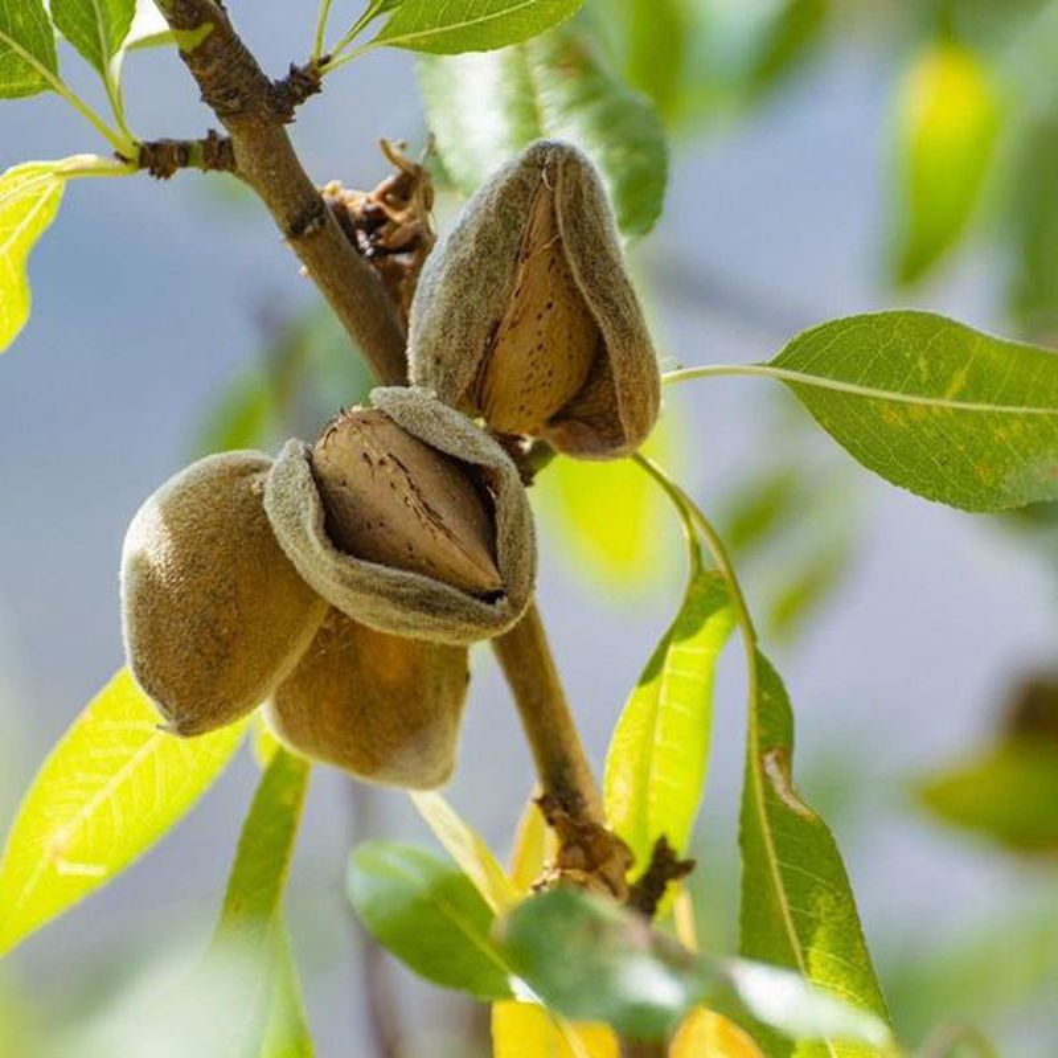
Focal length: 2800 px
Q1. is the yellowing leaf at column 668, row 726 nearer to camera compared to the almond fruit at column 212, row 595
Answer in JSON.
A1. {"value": false}

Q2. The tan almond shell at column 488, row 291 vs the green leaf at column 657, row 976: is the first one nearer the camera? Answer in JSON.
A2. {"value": false}

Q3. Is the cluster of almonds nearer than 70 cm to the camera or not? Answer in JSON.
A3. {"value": true}

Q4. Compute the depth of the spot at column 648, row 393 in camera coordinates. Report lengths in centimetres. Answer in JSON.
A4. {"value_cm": 35.4}

